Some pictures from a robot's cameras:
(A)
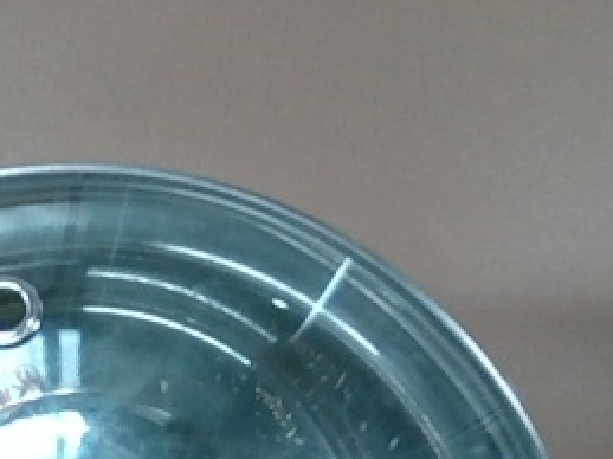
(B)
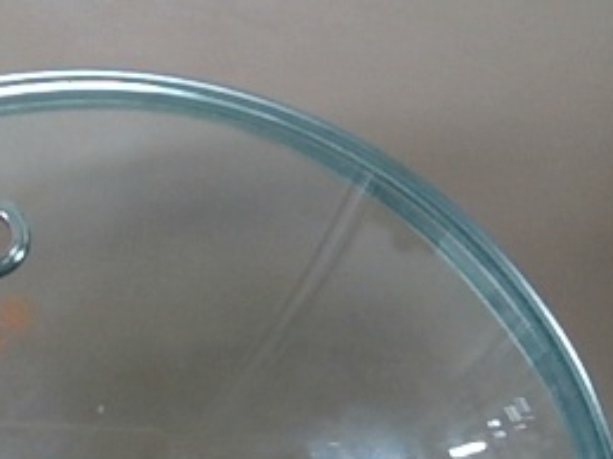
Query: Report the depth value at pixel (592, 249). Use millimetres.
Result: Somewhere near 486 millimetres.
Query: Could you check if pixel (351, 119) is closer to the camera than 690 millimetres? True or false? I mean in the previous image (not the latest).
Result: true
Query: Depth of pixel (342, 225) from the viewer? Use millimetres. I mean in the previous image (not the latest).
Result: Depth: 367 millimetres.
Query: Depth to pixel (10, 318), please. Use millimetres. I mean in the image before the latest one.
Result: About 193 millimetres.
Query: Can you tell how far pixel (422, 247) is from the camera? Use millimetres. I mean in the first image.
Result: Close to 375 millimetres.
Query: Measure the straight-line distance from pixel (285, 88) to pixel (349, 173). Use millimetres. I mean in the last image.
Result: It's about 260 millimetres.
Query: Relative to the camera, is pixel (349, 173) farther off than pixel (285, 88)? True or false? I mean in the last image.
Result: false
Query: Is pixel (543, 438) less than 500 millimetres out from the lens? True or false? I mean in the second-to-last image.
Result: true
